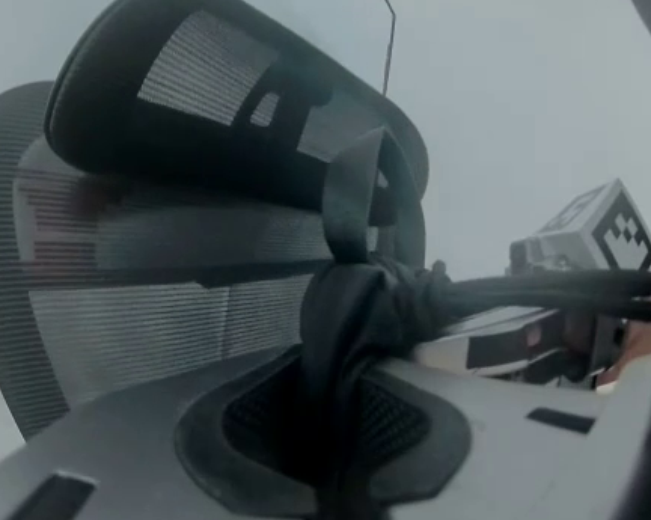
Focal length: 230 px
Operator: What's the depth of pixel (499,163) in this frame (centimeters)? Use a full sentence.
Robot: From the viewpoint of this photo, pixel (499,163) is 60 centimeters away.
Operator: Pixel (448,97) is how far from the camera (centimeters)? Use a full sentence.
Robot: The range from the camera to pixel (448,97) is 64 centimeters.
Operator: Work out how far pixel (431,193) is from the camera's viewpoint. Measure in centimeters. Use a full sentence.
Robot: Relative to the camera, pixel (431,193) sits at a depth of 70 centimeters.
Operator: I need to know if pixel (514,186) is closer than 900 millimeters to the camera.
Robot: yes
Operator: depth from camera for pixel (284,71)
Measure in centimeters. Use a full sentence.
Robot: Pixel (284,71) is at a depth of 16 centimeters.
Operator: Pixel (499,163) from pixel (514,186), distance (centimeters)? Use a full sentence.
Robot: The Euclidean distance from pixel (499,163) to pixel (514,186) measures 9 centimeters.
